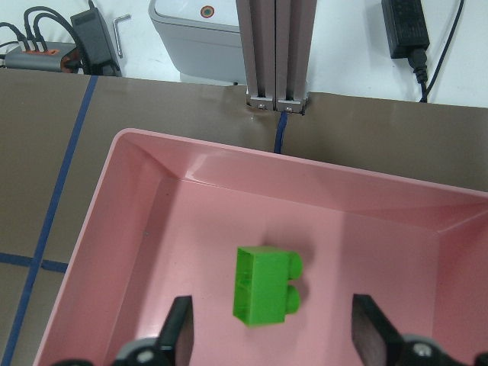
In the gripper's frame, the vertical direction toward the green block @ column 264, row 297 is down.
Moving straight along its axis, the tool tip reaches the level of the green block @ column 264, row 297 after 0.139 metres.
